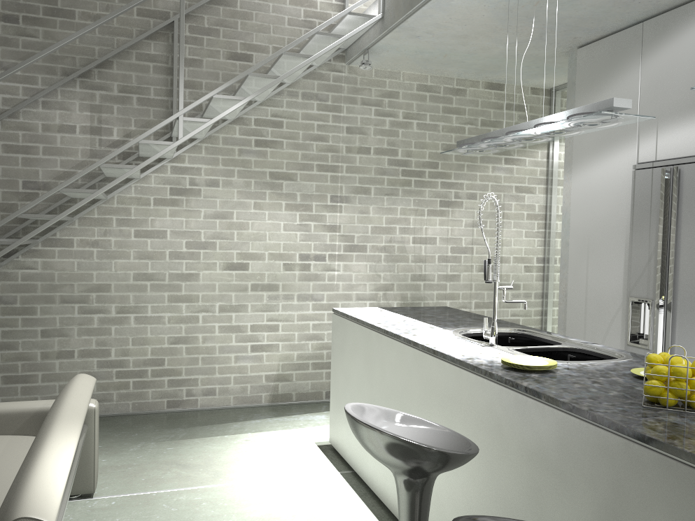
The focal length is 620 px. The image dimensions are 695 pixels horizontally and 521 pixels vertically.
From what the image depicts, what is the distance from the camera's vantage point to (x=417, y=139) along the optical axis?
5.72m

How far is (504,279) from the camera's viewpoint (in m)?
6.08

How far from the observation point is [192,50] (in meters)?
5.05

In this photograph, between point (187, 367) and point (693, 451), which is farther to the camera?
point (187, 367)

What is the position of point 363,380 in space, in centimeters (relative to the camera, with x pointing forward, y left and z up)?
(375, -10, -73)

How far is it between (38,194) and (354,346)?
2743 mm

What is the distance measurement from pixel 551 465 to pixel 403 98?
4.21 meters

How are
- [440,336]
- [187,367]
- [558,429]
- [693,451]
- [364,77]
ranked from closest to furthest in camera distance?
1. [693,451]
2. [558,429]
3. [440,336]
4. [187,367]
5. [364,77]

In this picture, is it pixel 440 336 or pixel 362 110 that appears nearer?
pixel 440 336

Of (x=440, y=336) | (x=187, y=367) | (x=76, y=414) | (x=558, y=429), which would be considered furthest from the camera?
(x=187, y=367)

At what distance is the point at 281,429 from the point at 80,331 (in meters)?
1.76

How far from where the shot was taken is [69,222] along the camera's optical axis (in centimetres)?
476

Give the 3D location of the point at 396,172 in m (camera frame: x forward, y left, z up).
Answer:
(5.66, -0.45, 0.80)

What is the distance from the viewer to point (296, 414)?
515 cm

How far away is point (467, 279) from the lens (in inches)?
234

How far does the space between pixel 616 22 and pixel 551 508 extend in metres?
3.51

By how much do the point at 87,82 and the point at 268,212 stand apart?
5.66ft

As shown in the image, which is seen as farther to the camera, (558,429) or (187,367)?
(187,367)

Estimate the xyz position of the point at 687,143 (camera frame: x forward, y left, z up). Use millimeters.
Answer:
(3816, -2097, 725)

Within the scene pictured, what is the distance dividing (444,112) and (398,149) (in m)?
0.58

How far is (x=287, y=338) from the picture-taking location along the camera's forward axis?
17.8 feet

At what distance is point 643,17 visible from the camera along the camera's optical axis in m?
4.14

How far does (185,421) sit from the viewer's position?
4884 mm
